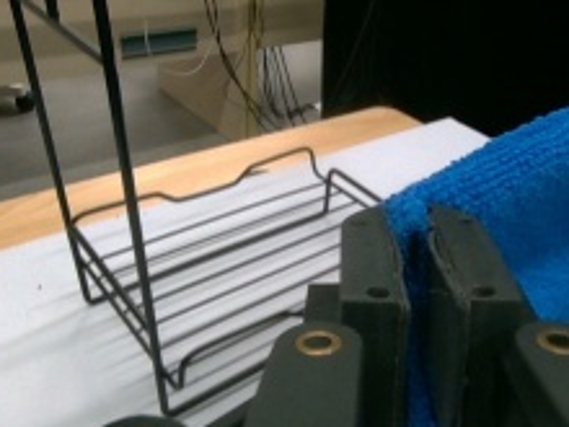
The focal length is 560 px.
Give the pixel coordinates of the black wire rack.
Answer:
(228, 262)

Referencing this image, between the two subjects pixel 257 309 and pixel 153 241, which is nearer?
pixel 257 309

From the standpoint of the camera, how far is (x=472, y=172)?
0.121m

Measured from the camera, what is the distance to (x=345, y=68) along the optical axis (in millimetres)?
1533

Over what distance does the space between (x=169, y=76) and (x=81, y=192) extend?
169.4 centimetres

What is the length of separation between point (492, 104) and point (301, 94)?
2.572 ft

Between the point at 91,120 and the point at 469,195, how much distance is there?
2.035 meters

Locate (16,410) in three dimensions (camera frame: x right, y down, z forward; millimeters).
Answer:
(-137, 102, 305)

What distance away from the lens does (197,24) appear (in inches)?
62.66

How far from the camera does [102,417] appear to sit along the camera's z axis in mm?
301

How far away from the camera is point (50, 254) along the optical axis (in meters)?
0.411

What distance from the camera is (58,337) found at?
0.347 metres

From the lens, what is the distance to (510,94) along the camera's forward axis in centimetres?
138.8

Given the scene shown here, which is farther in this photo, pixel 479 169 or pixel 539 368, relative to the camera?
pixel 479 169

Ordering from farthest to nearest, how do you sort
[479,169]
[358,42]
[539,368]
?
[358,42], [479,169], [539,368]

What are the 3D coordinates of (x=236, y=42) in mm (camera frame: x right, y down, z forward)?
(-135, -503, 1688)

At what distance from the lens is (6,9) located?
1323mm

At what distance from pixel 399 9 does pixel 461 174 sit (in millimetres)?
1452
